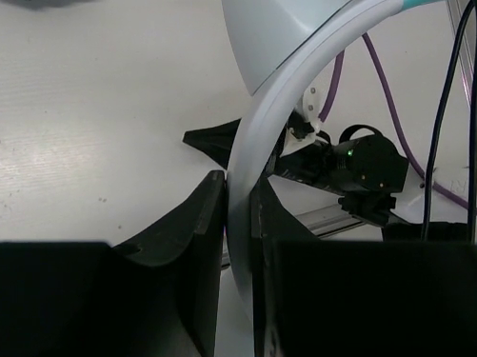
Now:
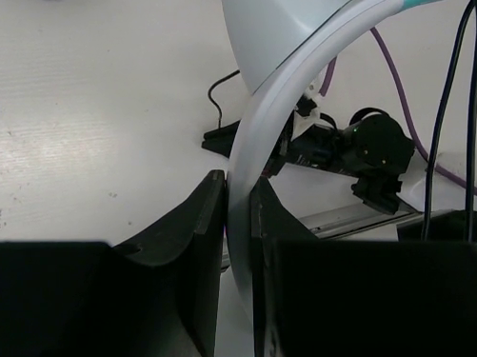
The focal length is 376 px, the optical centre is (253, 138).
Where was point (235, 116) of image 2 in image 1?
[221, 121]
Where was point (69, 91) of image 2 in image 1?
[57, 100]
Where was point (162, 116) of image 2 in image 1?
[149, 122]
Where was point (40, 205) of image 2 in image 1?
[31, 211]
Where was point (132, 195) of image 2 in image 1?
[122, 200]
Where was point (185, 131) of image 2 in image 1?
[172, 136]
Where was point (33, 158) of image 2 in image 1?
[23, 166]
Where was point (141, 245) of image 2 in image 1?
on the gripper
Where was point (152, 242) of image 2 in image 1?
on the gripper
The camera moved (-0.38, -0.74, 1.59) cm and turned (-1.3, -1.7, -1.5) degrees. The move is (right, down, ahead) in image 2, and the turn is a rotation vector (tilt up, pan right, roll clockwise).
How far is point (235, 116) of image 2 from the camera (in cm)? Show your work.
Match in image 1: (221, 121)
Lens distortion: small
Corrected for the turn = (221, 121) rotated by (1.3, 1.7, 1.5) degrees = (233, 112)
Shift in y = 112 - 116 = -4 px, too small to triangulate
Depth ~ 52.1 cm
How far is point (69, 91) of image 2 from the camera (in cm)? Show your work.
Match in image 1: (57, 100)
Lens distortion: small
Corrected for the turn = (57, 100) rotated by (1.3, 1.7, 1.5) degrees = (72, 87)
Shift in y = 87 - 91 = -4 px, too small to triangulate
Depth ~ 44.3 cm
